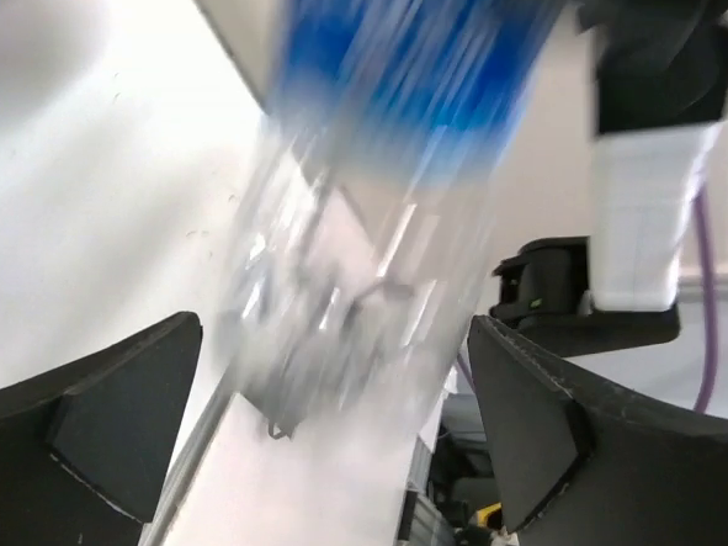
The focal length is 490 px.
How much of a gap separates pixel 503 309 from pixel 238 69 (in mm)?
479

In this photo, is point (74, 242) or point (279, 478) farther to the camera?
point (279, 478)

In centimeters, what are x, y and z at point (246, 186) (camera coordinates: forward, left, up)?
(63.6, 15.5, 11.4)

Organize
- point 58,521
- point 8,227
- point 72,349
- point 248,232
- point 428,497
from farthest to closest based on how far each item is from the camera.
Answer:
1. point 428,497
2. point 248,232
3. point 72,349
4. point 8,227
5. point 58,521

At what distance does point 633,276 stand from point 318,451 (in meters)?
0.515

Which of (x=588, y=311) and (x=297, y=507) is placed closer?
(x=588, y=311)

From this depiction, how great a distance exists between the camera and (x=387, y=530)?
865 mm

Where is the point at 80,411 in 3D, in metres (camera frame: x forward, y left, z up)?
(0.084, 0.051, -0.025)

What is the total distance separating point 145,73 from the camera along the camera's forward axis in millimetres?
515

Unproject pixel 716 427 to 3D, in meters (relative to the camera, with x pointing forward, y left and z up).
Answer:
(0.065, -0.047, -0.020)

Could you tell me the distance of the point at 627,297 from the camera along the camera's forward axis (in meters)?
0.365

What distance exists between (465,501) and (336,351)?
678 millimetres

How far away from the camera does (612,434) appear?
0.224 ft

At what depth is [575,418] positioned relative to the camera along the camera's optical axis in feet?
0.261

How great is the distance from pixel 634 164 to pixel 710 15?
88 millimetres

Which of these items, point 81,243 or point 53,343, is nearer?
point 53,343

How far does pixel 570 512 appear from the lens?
8.2 cm

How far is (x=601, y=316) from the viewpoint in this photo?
0.382m

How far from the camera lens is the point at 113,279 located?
46.0cm

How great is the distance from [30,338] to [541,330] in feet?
1.394

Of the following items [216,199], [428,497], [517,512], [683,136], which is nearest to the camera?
[517,512]

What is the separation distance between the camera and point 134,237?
48.5 centimetres

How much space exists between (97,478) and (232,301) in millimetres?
516
